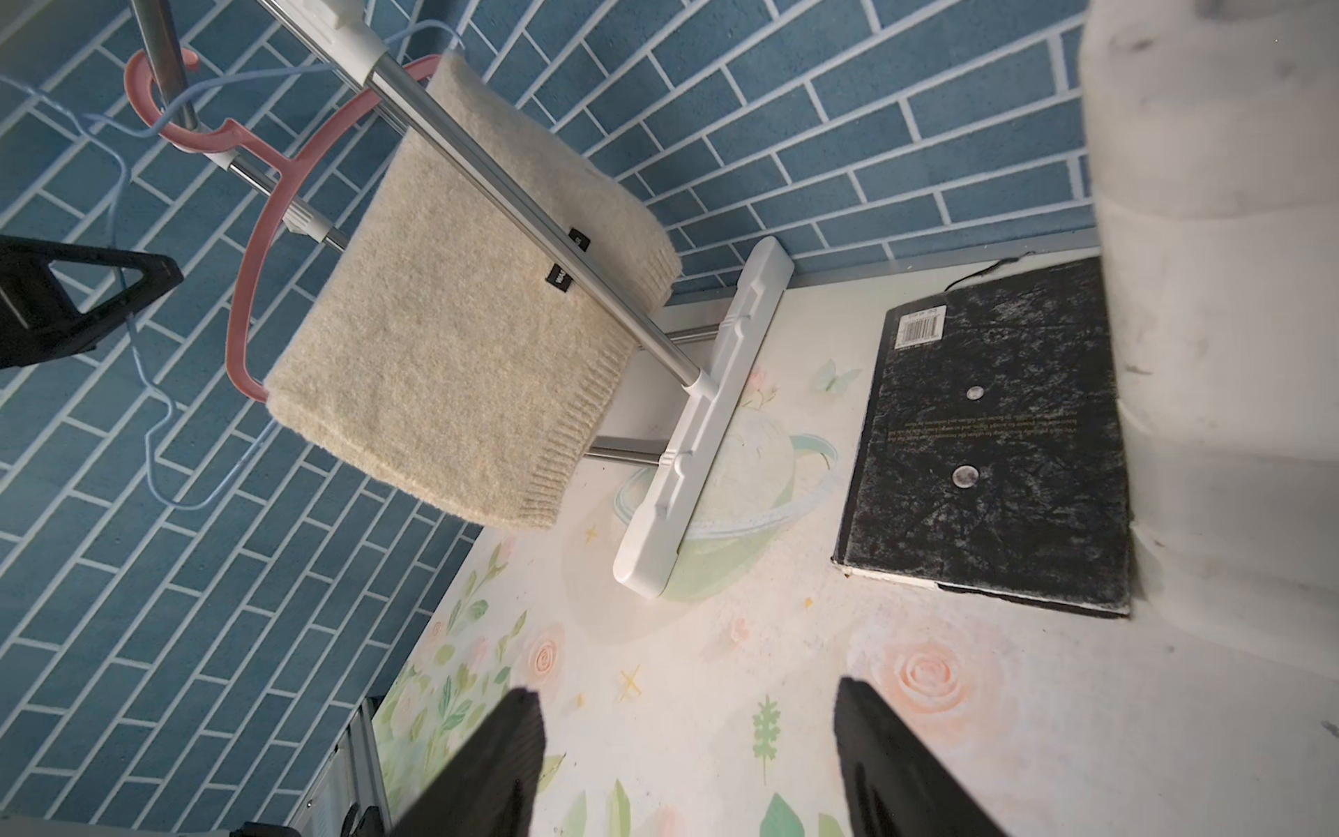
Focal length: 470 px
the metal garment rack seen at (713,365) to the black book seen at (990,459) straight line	26.0 cm
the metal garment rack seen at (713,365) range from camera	48.5 cm
